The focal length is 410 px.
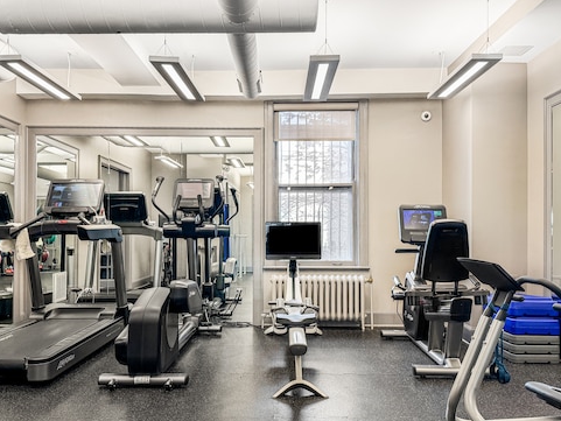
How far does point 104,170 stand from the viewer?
20.0 feet

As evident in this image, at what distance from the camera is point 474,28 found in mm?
4578

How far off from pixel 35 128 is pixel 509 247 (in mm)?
6458

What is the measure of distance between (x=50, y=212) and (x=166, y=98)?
218 cm

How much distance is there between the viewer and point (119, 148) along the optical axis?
20.1 ft

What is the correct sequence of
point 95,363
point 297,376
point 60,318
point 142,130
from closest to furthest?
point 297,376, point 95,363, point 60,318, point 142,130

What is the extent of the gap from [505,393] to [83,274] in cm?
545

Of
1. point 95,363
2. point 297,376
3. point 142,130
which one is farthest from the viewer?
point 142,130

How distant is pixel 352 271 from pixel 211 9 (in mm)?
3924

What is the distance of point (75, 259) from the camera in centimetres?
603

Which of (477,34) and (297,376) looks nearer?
(297,376)

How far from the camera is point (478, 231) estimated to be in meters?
4.91

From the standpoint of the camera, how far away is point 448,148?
569 centimetres

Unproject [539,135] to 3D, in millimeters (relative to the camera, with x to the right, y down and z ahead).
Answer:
(2946, -846, 4807)

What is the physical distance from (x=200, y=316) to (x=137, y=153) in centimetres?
260

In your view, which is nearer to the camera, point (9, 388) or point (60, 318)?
point (9, 388)

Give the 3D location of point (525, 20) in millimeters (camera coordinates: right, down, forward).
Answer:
(2273, -1763, 3953)

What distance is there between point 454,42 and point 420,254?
99.1 inches

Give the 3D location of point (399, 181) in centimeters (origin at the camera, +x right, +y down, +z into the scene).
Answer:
(167, -41, 588)

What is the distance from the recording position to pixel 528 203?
4.97 meters

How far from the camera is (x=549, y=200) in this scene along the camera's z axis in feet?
15.3

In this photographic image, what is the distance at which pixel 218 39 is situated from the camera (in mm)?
4696

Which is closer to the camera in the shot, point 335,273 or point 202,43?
point 202,43
